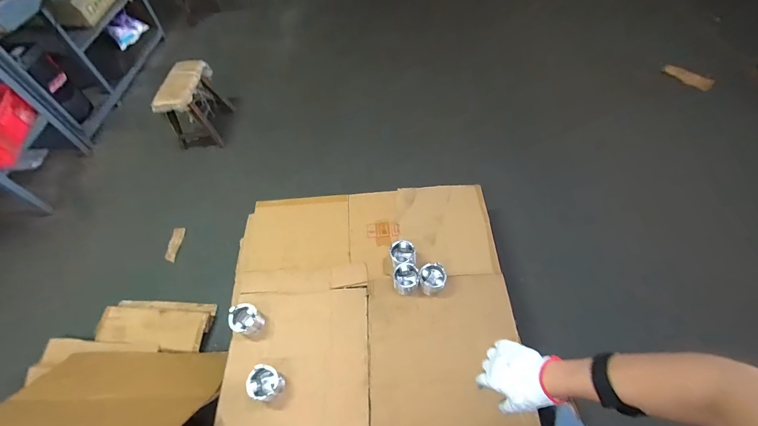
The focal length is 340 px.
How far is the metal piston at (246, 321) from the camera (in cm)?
116.5
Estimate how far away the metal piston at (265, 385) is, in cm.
106.3
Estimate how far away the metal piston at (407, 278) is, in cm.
123.6
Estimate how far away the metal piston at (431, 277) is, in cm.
122.8
